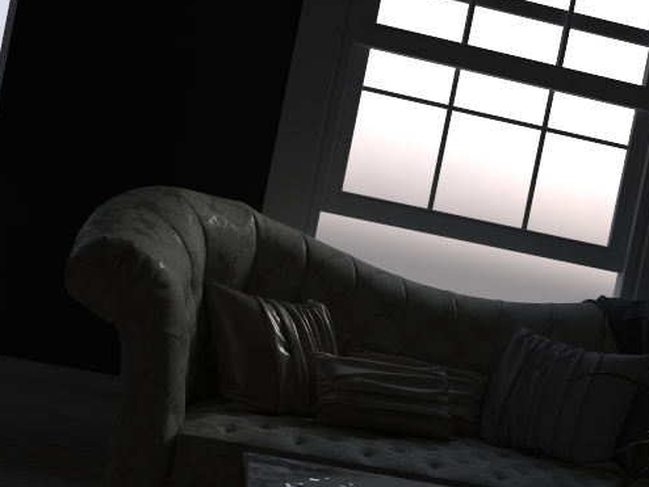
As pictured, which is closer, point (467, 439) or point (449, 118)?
point (467, 439)

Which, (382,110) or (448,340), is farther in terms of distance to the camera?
(382,110)

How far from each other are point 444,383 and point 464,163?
4.34ft

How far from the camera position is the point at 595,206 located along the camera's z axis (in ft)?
16.7

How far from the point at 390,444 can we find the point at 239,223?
1.02 meters

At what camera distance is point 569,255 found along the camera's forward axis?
5066 mm

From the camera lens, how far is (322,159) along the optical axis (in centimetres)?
494

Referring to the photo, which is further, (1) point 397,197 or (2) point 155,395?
(1) point 397,197

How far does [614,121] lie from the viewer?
16.7 feet

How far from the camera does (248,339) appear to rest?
3891mm

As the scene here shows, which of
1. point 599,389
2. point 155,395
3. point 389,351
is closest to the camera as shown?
point 155,395

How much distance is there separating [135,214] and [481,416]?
147 cm

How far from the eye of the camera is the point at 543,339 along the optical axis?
4268mm

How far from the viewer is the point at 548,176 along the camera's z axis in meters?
5.08

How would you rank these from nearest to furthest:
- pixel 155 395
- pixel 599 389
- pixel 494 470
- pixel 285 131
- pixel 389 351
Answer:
pixel 155 395 → pixel 494 470 → pixel 599 389 → pixel 389 351 → pixel 285 131

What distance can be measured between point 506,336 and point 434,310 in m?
0.30

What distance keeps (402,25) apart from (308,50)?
0.43m

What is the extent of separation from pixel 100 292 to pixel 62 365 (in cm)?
174

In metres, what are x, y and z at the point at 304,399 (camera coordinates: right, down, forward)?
(-0.07, 0.52, 3.90)

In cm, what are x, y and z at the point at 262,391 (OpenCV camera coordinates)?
(-20, 49, 383)

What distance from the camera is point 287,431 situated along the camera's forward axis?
3569 mm

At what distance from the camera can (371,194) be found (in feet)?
16.5

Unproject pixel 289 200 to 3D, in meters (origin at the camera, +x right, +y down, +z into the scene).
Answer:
(-0.14, -0.18, 4.90)
